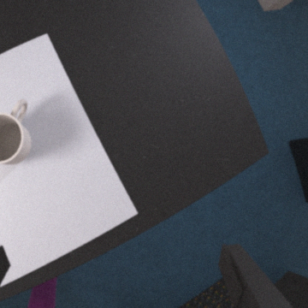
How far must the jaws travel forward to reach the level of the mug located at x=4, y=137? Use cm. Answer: Around 32 centimeters.
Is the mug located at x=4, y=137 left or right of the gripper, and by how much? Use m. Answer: Left: 0.22 meters.
